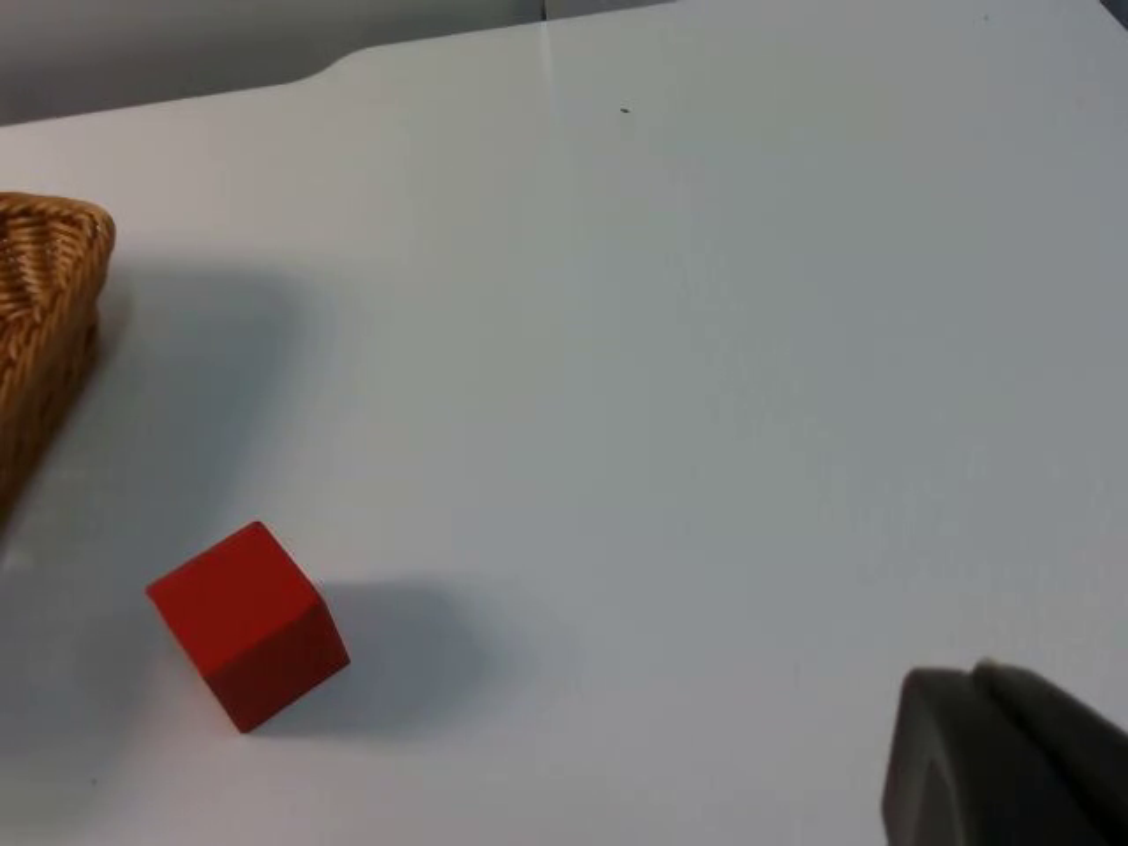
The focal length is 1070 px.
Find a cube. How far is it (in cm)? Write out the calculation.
Location: (249, 621)
Opposite edges: (203, 552), (301, 695)
Apparent span = sqrt((301 - 203)^2 + (695 - 552)^2) = 173 px
True span ≈ 6.9 cm
Depth = focal length * true span / apparent span = 1070 * 6.9 / 173 = 42.7 cm
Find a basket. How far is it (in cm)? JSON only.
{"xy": [44, 318], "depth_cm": 49.1}
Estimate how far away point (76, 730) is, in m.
0.431
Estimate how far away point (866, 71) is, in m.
0.680
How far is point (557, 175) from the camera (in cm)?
63.6
